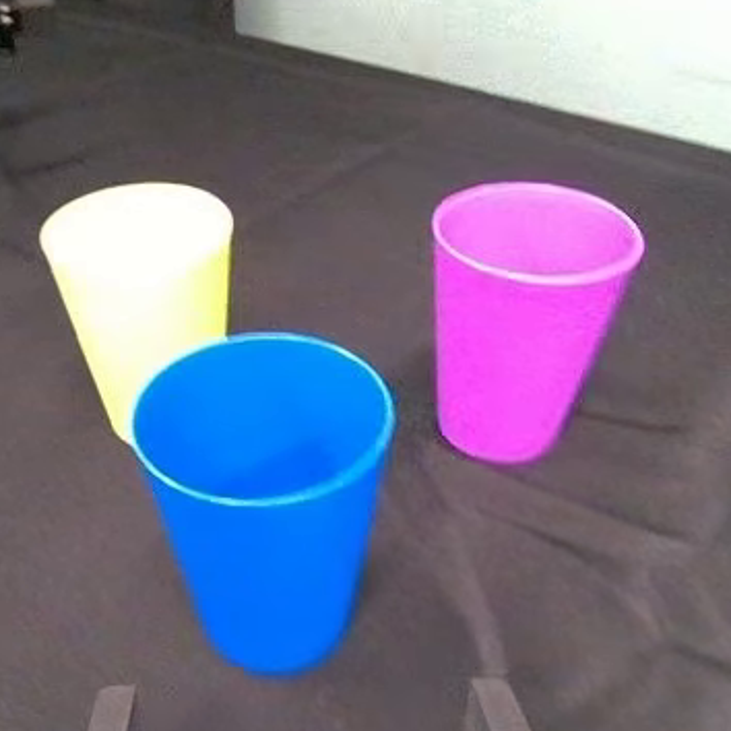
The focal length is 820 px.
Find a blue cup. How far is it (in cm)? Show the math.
Position in the image: (265, 430)
Edge pixels: (214, 643), (283, 332)
Size in the image = √((283 − 214)² + (643 − 332)²) = 319 px
Actual size ≈ 9.1 cm
Distance from the camera = focal length × actual size / size in the image = 820 × 9.1 / 319 = 23.4 cm
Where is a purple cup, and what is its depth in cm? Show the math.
Position in the image: (535, 259)
Edge pixels: (537, 184), (537, 457)
Size in the image = 457 − 184 = 273 px
Actual size ≈ 9.5 cm
Distance from the camera = focal length × actual size / size in the image = 820 × 9.5 / 273 = 28.5 cm
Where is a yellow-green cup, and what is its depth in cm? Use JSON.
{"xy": [135, 250], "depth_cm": 30.3}
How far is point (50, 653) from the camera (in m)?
0.25
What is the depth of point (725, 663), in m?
0.23
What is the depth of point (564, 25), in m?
0.77
